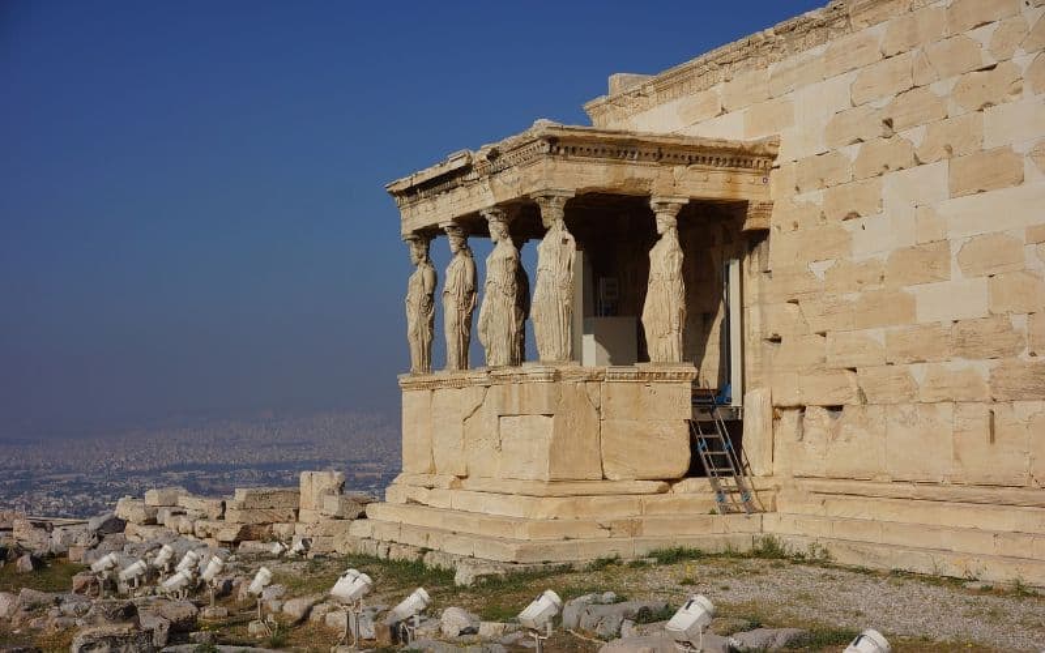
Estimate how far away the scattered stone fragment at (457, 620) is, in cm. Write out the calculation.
Edges: (439, 622), (479, 622)
Physical size: about 33.5 cm
Size in pixels = 479 - 439 = 40 px
Focal length: about 1520 px
Depth = focal length * physical size / size in pixels = 1520 * 33.5 / 40 = 1273.0 cm
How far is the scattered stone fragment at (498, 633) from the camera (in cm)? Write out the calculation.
Edges: (477, 630), (520, 632)
Physical size: about 35.2 cm
Size in pixels = sqrt((520 - 477)^2 + (632 - 630)^2) = 43 px
Depth = focal length * physical size / size in pixels = 1520 * 35.2 / 43 = 1244.3 cm
